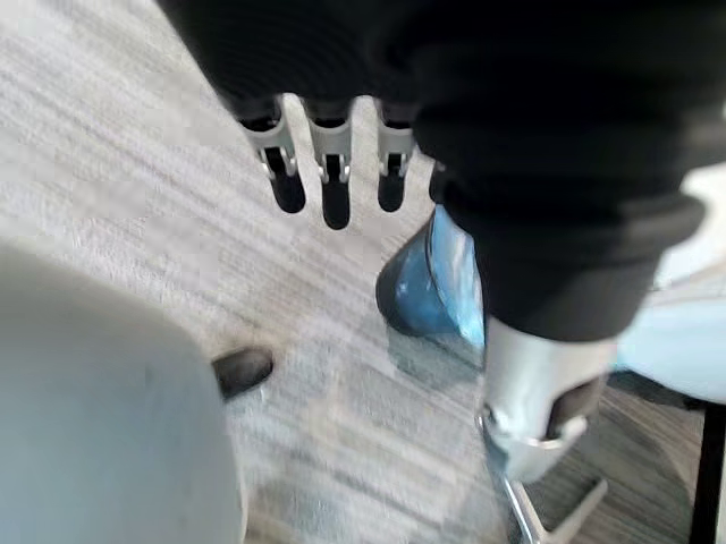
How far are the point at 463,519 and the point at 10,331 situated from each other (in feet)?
2.258

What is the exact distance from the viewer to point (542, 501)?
0.650 m

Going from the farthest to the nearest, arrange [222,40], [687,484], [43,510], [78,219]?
[687,484]
[78,219]
[43,510]
[222,40]

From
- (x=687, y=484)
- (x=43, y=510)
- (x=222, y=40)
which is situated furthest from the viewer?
(x=687, y=484)

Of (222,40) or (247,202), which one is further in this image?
(247,202)

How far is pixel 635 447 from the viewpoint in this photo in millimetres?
762

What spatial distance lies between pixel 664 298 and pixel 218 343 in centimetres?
64.6

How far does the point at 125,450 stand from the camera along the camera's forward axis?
154mm

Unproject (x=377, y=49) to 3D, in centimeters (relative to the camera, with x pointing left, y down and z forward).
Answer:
(0.0, -3.8, 5.6)

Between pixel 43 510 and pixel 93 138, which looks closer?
pixel 43 510

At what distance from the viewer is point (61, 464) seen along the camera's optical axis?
126 mm

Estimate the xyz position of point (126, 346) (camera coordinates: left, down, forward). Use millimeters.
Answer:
(108, 28, 150)

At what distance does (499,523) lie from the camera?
0.627m

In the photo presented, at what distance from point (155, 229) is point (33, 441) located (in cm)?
50.7

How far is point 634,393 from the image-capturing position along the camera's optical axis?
79.5cm

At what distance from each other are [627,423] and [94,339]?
97.4 centimetres

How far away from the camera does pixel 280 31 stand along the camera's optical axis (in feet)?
0.200

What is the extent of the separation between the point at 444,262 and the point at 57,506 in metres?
0.337

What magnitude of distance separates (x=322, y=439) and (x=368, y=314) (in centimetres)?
22.4

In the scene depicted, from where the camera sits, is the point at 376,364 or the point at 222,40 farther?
the point at 376,364

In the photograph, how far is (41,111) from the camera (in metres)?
0.536

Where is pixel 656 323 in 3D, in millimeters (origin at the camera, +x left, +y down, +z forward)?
(-380, 56, 464)

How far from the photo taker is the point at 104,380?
0.162 metres
